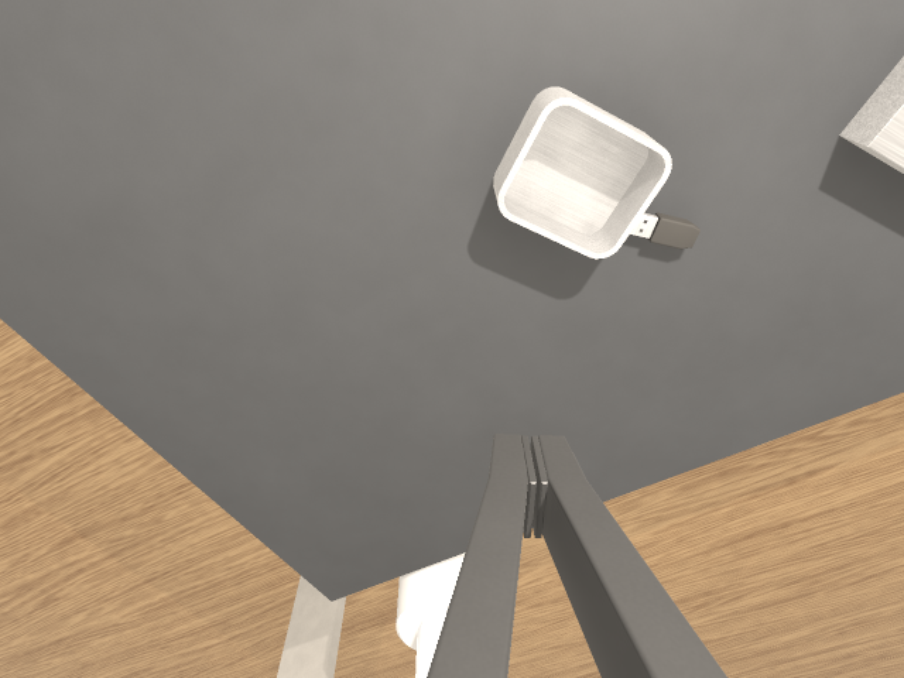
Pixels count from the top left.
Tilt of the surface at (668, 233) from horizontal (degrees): 0
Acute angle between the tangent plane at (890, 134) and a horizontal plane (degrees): 1
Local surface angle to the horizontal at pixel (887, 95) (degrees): 90
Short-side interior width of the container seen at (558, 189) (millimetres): 56
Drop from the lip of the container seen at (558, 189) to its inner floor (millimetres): 26
